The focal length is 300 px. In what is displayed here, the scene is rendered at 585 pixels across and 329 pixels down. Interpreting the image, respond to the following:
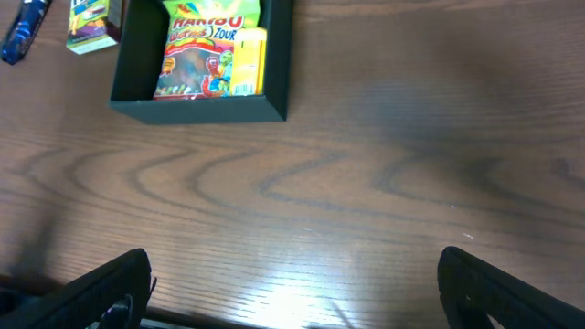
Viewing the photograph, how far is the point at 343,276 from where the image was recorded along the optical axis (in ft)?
1.044

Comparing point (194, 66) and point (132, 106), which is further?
point (194, 66)

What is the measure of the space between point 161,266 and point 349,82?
32.7 centimetres

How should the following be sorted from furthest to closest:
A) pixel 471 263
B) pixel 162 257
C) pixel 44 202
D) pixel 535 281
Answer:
pixel 44 202, pixel 162 257, pixel 535 281, pixel 471 263

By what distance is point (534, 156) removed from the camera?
0.984ft

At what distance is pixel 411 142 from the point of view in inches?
13.02

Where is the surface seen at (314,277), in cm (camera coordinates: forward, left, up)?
(32.5, -2.7, -12.5)

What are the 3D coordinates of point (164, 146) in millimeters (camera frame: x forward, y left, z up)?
(405, 172, 23)

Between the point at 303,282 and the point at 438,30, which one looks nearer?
the point at 303,282

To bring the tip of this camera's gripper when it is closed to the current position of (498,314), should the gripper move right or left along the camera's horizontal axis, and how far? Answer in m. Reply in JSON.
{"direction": "right", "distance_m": 0.046}

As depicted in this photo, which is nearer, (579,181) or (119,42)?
(579,181)

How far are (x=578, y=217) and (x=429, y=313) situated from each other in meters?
0.169

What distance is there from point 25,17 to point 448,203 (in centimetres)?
71.2

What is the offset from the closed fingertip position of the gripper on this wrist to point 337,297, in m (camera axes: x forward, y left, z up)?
(0.220, -0.051, -0.108)

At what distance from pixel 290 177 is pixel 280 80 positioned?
11.4 cm

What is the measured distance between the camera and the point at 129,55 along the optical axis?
375 millimetres

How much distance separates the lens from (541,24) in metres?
0.325

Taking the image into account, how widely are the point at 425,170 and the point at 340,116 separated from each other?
0.113 meters

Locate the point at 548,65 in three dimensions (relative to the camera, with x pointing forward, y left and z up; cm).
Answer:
(31.4, -27.7, 10.5)

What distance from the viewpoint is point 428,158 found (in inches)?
12.73

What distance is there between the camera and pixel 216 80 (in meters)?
0.378

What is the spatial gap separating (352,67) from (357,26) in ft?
0.189

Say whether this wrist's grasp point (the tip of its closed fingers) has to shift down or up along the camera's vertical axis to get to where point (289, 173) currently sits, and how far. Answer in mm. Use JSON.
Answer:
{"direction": "up", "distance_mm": 23}

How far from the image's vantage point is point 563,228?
0.281 meters

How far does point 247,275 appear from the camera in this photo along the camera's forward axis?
1.123 feet

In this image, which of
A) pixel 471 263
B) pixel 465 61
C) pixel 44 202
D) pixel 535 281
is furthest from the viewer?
pixel 44 202

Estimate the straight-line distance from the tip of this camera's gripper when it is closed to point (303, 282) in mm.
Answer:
251
